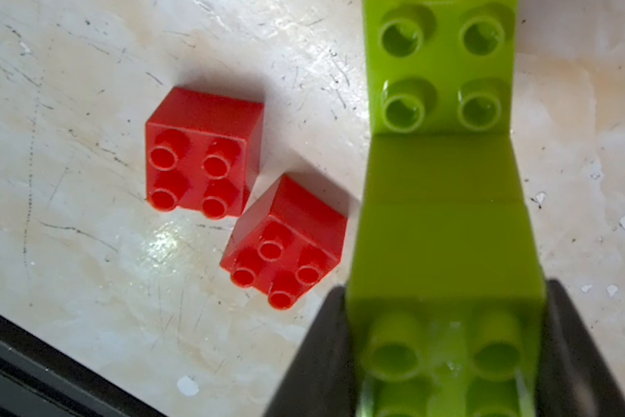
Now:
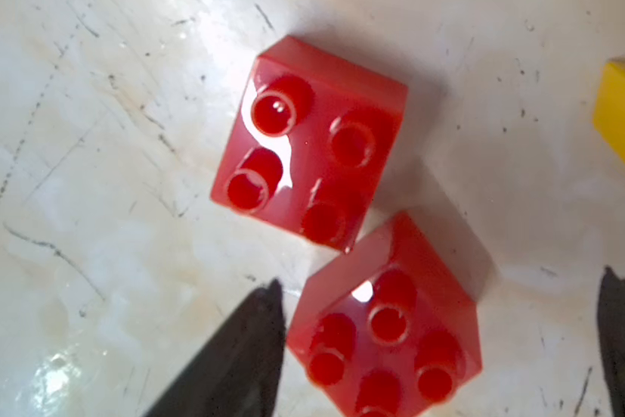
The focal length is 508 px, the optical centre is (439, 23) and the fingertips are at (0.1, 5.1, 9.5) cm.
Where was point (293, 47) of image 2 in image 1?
[178, 97]
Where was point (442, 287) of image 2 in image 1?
[315, 217]
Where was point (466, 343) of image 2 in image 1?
[329, 248]
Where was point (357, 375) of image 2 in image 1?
[265, 277]
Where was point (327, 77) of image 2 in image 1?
[194, 125]
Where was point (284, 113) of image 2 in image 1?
[170, 156]
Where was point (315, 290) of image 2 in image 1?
[236, 232]
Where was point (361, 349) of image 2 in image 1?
[264, 263]
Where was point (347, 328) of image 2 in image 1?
[252, 254]
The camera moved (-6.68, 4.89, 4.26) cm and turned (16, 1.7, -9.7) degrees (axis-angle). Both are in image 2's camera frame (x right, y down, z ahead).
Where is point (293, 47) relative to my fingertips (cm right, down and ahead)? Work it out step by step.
Same point in image 1: (178, 97)
Lens distortion: small
With the camera's turn undone = (178, 97) rotated by (-16, -1.7, 9.7) degrees = (117, 201)
Shift in x = 117 - 293 = -176 px
Pixels from centre = 117 - 439 = -322 px
Depth = (focal length × move right - pixels from centre × move ahead) / shift = (508 × (-6.68) - (-322) × 4.26) / (-176) = (-3393.44 - (-1371.72)) / (-176) = -2021.72 / (-176) = 11.5 cm
Right of the camera = (x - centre x) × depth / focal length = (293 - 439) × 11.5 / 508 = -3.3 cm
Down from the camera = (y - centre y) × depth / focal length = (47 - 23) × 11.5 / 508 = 0.5 cm
From the fingertips = (right, down, depth) - fingertips = (-3.3, 0.5, 11.5) - (0.1, 5.1, 9.5) = (-3.4, -4.6, 2.0) cm
Would closing now pinch that exact spot? no
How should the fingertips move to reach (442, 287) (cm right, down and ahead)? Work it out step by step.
Same point in image 1: (315, 217)
Lens distortion: small
With the camera's turn undone = (315, 217) rotated by (-16, -1.7, 9.7) degrees = (228, 375)
Shift in x = 228 - 442 = -214 px
Pixels from centre = 228 - 439 = -211 px
Depth = (focal length × move right - pixels from centre × move ahead) / shift = (508 × (-6.68) - (-211) × 4.26) / (-214) = (-3393.44 - (-898.86)) / (-214) = -2494.58 / (-214) = 11.7 cm
Right of the camera ≈ 0.1 cm
Down from the camera ≈ 5.6 cm
From the fingertips = (right, down, depth) - fingertips = (0.1, 5.6, 11.7) - (0.1, 5.1, 9.5) = (0.0, 0.5, 2.2) cm
Would closing now pinch that exact spot? no
